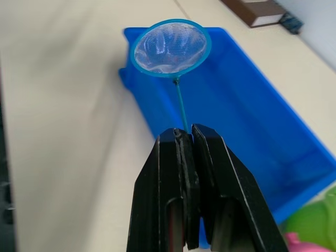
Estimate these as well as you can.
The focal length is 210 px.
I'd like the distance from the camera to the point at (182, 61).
Approximately 17.8 cm.

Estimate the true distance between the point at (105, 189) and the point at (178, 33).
Approximately 17.6 cm.

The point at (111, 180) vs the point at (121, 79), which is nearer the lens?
The point at (111, 180).

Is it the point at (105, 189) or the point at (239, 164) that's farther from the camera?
The point at (105, 189).

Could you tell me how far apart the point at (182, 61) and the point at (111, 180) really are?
Approximately 15.2 cm.

